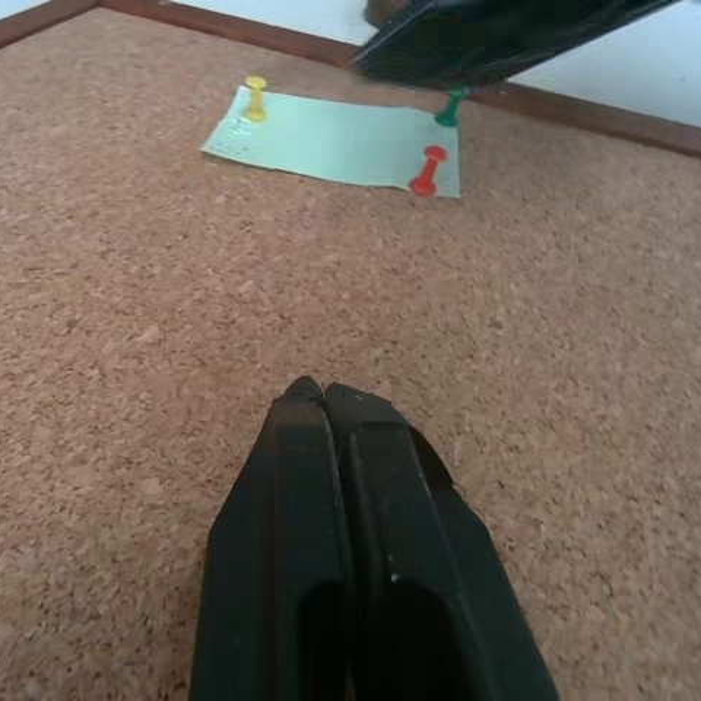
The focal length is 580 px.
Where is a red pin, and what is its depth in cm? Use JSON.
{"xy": [422, 186], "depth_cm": 16.3}
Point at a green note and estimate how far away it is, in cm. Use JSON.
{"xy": [357, 145], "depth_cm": 17.9}
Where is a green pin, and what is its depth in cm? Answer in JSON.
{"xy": [447, 116], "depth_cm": 19.0}
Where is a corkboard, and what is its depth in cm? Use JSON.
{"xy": [64, 305], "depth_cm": 12.5}
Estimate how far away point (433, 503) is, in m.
0.067
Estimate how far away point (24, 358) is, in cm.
11.5
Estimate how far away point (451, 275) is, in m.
0.139
